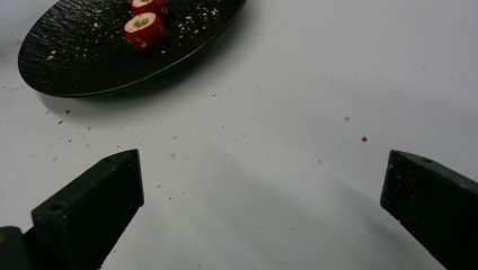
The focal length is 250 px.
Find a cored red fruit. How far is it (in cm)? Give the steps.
Position in the image: (144, 28)
Endpoints: (127, 40), (163, 23)
Apparent span = sqrt((163 - 127)**2 + (40 - 23)**2) = 40 px
Real span ~ 3.0 cm
Distance from the camera = focal length * real span / apparent span = 250 * 3.0 / 40 = 18.8 cm
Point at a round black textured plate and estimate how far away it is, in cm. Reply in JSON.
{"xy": [80, 62], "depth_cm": 20.2}
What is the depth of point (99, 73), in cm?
18.5
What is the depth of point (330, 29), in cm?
18.0
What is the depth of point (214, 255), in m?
0.11
